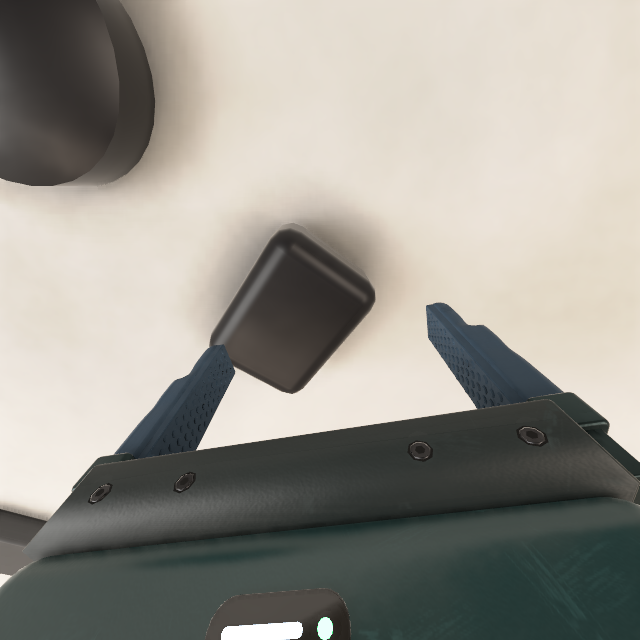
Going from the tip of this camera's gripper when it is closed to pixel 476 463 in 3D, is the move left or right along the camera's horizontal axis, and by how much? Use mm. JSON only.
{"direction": "right", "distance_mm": 26}

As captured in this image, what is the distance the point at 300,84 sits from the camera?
0.168 m

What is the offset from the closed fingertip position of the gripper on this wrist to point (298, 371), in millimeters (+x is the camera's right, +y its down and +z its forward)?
(-18, 26, 47)

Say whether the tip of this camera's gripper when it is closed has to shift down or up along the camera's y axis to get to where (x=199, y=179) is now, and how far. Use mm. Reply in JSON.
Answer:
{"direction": "up", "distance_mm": 108}

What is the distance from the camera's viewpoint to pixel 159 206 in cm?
19.7

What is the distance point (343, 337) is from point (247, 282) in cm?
7.4

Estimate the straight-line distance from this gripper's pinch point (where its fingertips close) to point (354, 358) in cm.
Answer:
11.2

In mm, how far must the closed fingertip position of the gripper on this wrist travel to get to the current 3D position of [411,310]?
115

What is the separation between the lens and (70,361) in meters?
0.252

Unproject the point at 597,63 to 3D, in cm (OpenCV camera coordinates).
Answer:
(16.8, -15.5, 16.7)

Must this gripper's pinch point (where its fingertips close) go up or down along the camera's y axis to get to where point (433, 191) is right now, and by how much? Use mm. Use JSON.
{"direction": "up", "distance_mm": 103}

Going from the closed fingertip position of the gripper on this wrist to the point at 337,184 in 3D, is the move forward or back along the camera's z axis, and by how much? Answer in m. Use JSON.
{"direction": "forward", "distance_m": 0.040}

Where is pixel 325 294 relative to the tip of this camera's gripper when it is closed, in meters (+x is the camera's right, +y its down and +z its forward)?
(0.001, -0.028, 0.021)

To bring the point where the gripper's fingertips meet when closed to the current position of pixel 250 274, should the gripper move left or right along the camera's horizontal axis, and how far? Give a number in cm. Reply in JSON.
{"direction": "left", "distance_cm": 4.6}

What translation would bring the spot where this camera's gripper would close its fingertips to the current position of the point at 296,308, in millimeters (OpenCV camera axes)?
(-18, -19, 25)

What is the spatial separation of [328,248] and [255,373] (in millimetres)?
103

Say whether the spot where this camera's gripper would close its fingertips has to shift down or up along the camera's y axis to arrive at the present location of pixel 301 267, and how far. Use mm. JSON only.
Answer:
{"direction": "up", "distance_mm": 43}

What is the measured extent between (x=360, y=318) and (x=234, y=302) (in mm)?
84

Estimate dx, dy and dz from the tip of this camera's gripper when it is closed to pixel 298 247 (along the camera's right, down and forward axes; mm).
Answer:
(-15, -54, 10)

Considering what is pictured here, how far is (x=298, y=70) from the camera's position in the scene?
0.165 m
